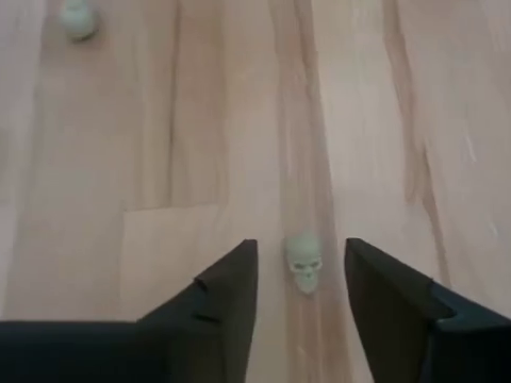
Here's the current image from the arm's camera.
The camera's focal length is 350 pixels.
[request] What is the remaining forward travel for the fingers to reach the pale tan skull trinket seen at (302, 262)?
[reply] About 3.4 centimetres, forward only.
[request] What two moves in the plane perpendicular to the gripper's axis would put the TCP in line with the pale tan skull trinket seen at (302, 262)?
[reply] Shift 0.5 centimetres to the right and 2.5 centimetres down.
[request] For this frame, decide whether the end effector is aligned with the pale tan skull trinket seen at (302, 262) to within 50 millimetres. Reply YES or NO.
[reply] YES
